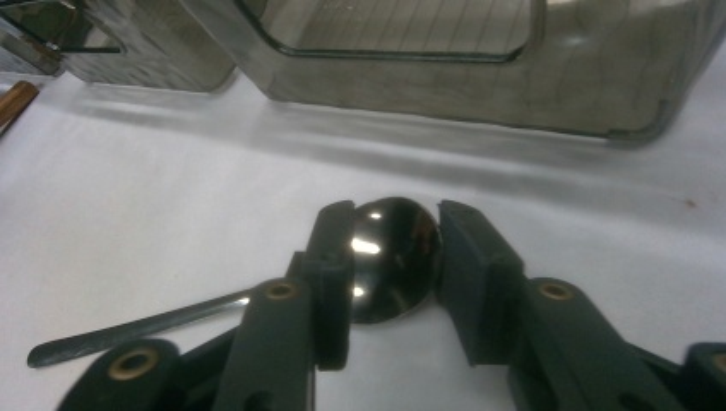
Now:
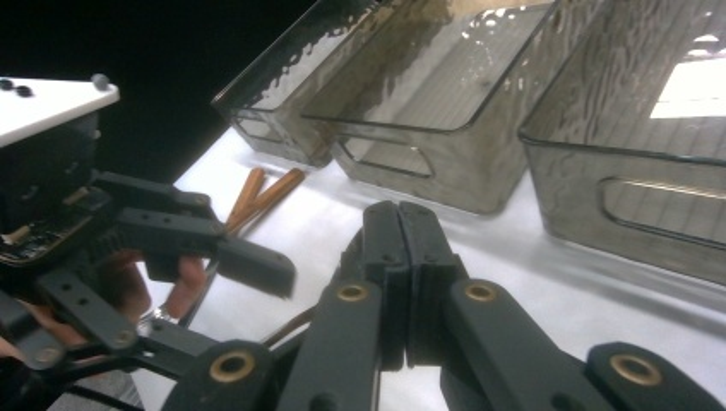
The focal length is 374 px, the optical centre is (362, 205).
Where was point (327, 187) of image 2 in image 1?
[63, 98]
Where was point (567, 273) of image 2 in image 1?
[285, 140]
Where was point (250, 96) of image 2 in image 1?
out of view
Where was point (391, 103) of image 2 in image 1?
out of view
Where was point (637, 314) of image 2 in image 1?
[343, 171]
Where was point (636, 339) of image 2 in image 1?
[338, 201]
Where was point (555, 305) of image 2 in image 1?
[268, 182]
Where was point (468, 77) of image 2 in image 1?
out of view
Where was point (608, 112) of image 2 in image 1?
out of view
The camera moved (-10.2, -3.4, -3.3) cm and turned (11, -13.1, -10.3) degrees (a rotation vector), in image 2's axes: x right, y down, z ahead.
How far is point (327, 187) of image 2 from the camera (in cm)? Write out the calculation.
In image 1: (63, 98)
Lens distortion: small
Corrected for the turn = (63, 98) rotated by (-11, 13.1, 10.3) degrees = (205, 145)
Parallax in x = 205 − 327 = -122 px
Pixels from centre = 205 − 362 = -157 px
Depth = (focal length × move right − pixels from centre × move ahead) ÷ parallax = (374 × (-10.2) − (-157) × (-3.3)) ÷ (-122) = (-3814.8 − 518.1) ÷ (-122) = -4332.9 ÷ (-122) = 35.5 cm
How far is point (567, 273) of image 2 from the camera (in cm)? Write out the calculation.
In image 1: (285, 140)
Lens distortion: small
Corrected for the turn = (285, 140) rotated by (-11, 13.1, 10.3) degrees = (378, 208)
Parallax in x = 378 − 567 = -189 px
Pixels from centre = 378 − 362 = 16 px
Depth = (focal length × move right − pixels from centre × move ahead) ÷ parallax = (374 × (-10.2) − 16 × (-3.3)) ÷ (-189) = (-3814.8 − (-52.8)) ÷ (-189) = -3762 ÷ (-189) = 19.9 cm
